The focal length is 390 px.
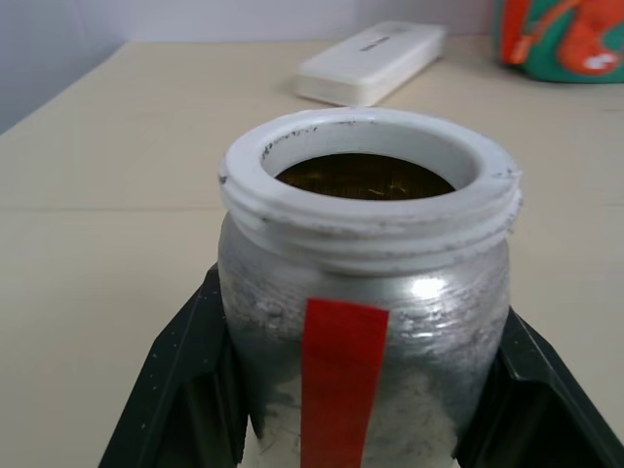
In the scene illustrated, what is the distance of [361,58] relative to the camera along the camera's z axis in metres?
0.405

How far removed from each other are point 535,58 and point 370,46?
169mm

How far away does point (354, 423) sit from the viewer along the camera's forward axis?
58 millimetres

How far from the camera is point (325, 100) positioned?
0.391m

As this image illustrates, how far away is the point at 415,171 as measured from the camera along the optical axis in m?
0.071

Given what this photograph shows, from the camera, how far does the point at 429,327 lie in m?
0.053

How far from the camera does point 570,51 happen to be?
1.238 feet

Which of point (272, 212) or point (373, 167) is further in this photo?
point (373, 167)

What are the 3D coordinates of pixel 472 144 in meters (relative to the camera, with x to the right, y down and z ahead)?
(0.026, -0.015, 0.063)

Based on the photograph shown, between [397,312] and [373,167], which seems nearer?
[397,312]

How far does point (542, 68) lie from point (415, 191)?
1.369 feet

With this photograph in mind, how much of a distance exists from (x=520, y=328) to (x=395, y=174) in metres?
0.035

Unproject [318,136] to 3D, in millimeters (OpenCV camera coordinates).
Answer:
(1, -17, 70)

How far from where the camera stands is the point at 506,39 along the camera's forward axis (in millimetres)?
399

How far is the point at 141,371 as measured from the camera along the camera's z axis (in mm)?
58

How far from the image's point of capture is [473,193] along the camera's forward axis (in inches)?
2.18

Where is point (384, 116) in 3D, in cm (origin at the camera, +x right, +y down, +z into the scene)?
(1.3, -2.1, 7.0)

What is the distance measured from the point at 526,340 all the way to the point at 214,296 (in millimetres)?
55

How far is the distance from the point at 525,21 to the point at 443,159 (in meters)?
0.417

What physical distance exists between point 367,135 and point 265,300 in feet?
0.118
